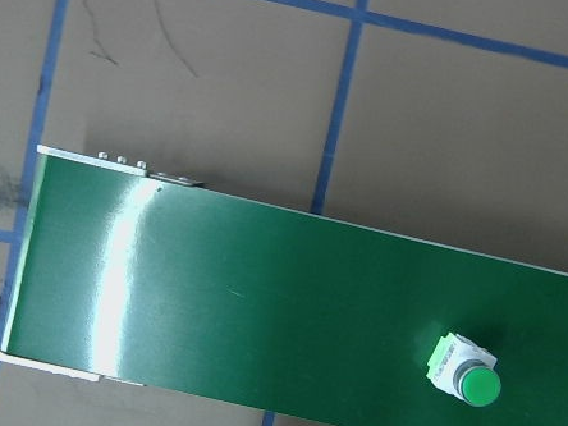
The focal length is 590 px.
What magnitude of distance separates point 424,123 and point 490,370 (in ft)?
0.694

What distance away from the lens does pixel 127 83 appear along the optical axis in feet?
1.617

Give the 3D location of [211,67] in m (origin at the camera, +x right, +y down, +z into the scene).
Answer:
(-0.060, -0.120, 0.493)

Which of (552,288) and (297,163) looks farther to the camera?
(297,163)

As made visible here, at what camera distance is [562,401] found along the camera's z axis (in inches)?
17.16

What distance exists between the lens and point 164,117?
494 mm

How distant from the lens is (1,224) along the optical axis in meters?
0.497

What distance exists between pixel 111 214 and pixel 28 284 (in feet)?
0.263

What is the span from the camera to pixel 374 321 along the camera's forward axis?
433mm

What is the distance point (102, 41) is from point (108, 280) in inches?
7.91

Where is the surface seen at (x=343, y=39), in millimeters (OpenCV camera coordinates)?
(49, -143, 492)

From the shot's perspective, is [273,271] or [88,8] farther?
[88,8]

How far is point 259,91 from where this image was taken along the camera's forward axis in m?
0.494

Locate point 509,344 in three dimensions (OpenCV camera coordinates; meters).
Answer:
(0.167, 0.097, 0.434)

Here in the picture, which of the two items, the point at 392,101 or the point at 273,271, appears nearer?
the point at 273,271

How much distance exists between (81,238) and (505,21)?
38.0 centimetres

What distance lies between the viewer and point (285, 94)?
494 millimetres

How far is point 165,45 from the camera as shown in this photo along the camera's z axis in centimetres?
49.1

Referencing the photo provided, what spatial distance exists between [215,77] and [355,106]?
11.8 centimetres

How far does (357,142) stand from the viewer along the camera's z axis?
496mm

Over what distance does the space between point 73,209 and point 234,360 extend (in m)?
0.160
